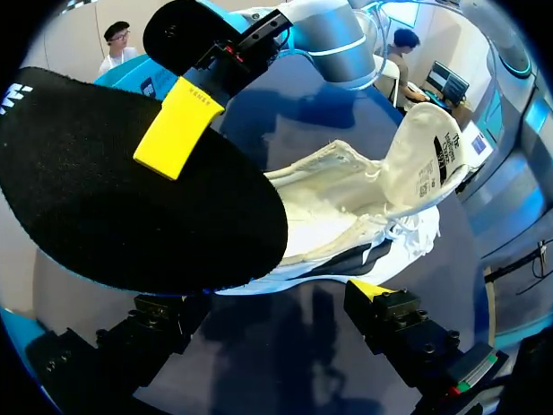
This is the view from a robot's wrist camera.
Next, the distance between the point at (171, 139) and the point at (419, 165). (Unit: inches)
About 5.7 in
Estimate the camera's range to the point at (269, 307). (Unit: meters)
About 0.170 m
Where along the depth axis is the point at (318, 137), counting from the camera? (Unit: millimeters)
About 307 mm
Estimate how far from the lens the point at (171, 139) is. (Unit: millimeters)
About 62 mm
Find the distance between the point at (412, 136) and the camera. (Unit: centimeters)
About 9.9 cm
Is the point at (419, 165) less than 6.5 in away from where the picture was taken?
Yes
